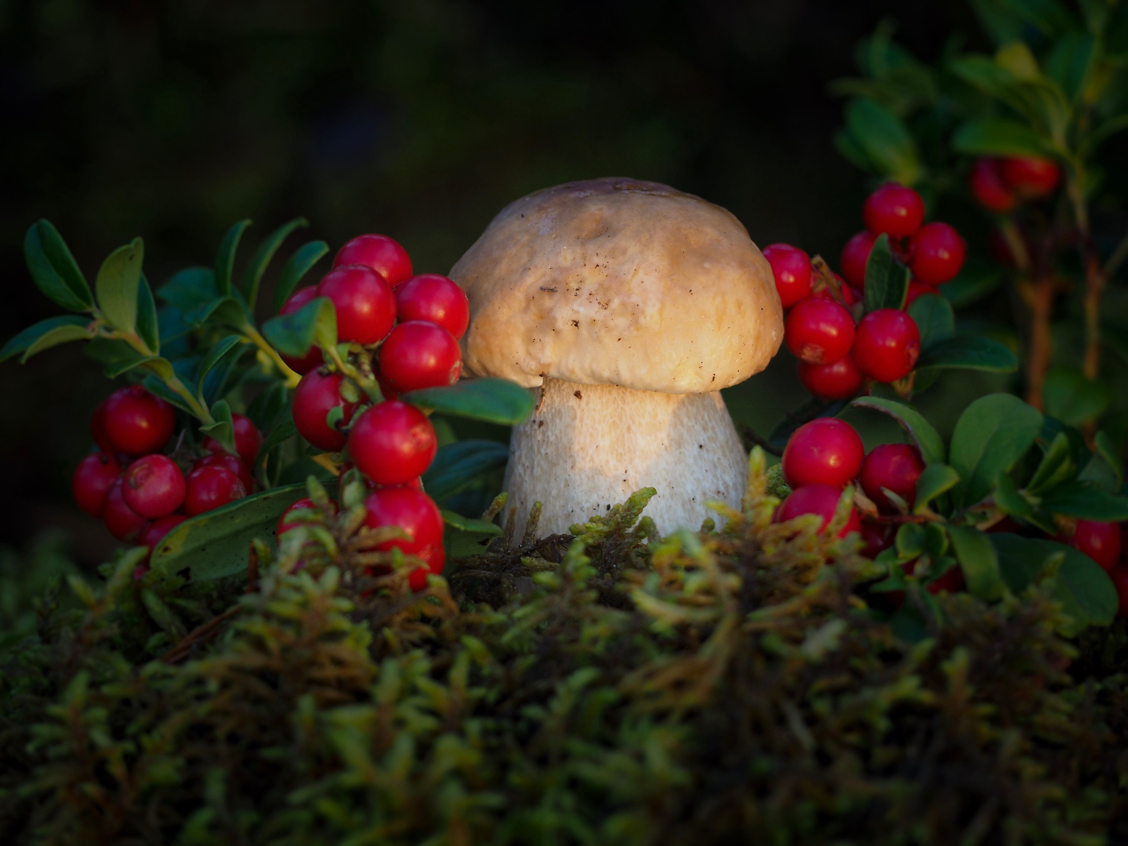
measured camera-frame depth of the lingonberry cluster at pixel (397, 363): 0.105 metres
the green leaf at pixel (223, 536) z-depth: 0.112 metres
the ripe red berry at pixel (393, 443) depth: 0.100 metres
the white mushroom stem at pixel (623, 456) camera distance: 0.132 metres
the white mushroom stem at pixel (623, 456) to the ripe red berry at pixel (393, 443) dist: 0.040 metres
